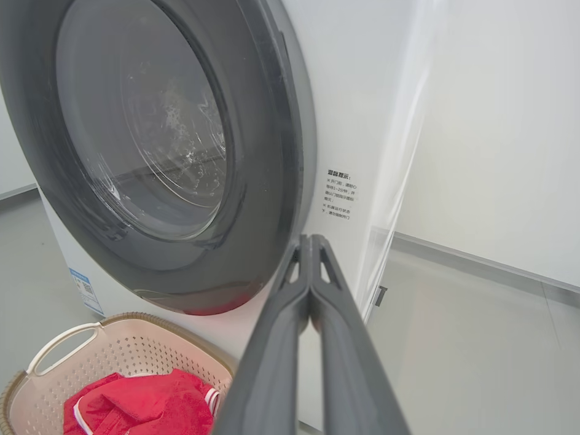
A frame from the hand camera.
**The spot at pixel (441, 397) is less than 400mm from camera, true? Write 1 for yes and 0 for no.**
0

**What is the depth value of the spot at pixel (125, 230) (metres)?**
From where the picture was taken, the spot at pixel (125, 230) is about 0.425m away.

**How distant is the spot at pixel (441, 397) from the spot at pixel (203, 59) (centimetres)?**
The actual distance between the spot at pixel (203, 59) and the spot at pixel (441, 397) is close to 68.0cm.

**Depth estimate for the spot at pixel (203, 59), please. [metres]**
In this image, the depth of the spot at pixel (203, 59) is roughly 0.267m.

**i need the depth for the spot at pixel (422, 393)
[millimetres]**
The spot at pixel (422, 393) appears at a camera distance of 565mm.

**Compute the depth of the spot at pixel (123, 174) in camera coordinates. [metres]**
The spot at pixel (123, 174) is at a depth of 0.437m.

